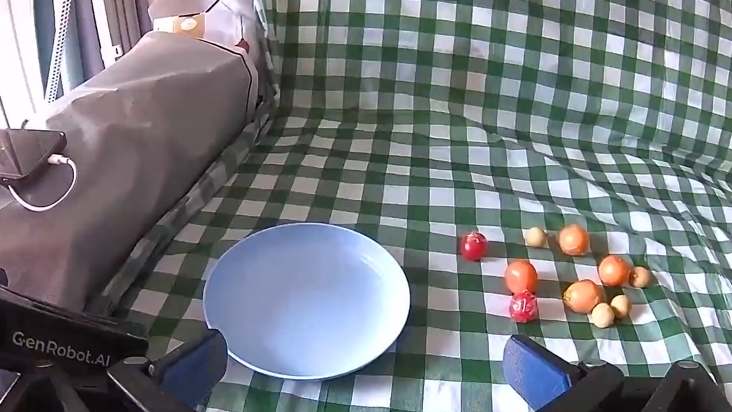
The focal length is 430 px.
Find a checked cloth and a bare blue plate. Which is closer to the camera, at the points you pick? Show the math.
Checked cloth: pixel (485, 82), depth ≈ 67.4 cm
Bare blue plate: pixel (235, 304), depth ≈ 39.5 cm
Compare the depths: 39.5 < 67.4
Closer: bare blue plate
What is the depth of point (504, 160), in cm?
62.8
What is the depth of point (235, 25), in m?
0.639
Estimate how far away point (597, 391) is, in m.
0.074
